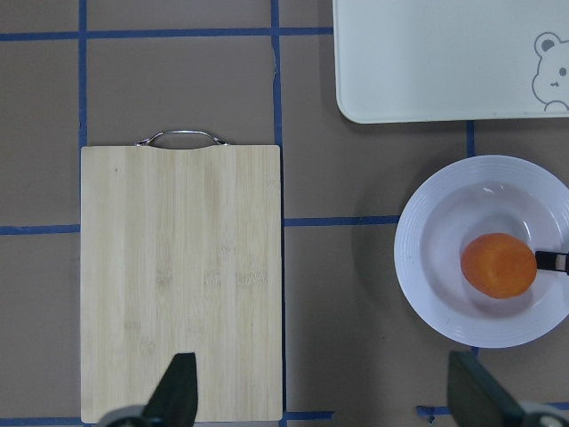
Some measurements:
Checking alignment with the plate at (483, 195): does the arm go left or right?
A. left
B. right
B
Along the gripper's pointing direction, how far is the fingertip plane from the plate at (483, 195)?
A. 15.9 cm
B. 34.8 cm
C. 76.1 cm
B
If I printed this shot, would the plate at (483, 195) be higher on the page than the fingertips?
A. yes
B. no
A
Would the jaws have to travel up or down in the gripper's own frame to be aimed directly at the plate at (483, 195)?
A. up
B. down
A
